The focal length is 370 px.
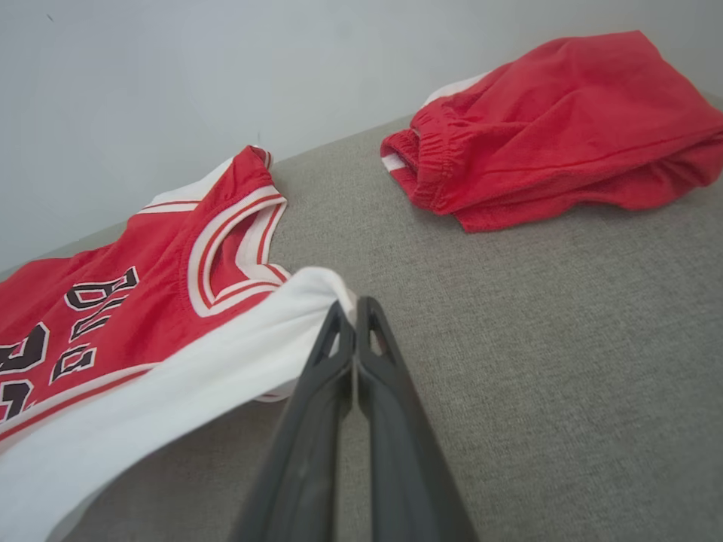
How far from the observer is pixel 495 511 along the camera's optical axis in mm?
128

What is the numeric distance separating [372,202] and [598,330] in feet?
0.53

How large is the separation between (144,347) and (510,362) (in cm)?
20.2

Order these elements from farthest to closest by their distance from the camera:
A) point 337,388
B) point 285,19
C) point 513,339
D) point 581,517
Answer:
point 285,19, point 513,339, point 581,517, point 337,388

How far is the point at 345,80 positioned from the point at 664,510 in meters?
0.56

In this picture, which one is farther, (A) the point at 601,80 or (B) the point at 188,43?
(B) the point at 188,43

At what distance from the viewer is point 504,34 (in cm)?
46.0

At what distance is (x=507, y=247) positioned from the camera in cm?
19.7

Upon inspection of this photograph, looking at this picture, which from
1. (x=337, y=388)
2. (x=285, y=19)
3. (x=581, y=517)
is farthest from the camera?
(x=285, y=19)

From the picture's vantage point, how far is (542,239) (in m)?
0.19

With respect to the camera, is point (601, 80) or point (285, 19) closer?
point (601, 80)

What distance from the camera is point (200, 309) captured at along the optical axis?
0.741ft

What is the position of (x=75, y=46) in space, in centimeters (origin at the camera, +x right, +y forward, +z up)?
(-41.1, 51.7, 32.4)

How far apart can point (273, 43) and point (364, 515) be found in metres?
0.56

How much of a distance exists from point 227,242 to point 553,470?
23.3cm

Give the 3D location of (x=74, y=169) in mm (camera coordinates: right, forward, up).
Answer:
(-487, 621, 172)

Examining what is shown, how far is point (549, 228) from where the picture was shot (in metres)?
0.20

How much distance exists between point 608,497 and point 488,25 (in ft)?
1.70

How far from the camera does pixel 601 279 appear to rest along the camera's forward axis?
169 millimetres

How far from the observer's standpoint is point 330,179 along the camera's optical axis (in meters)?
0.32

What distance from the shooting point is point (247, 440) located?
17.1cm

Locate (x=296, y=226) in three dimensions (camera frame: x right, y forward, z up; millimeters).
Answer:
(-48, 273, 33)

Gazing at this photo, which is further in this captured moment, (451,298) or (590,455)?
(451,298)
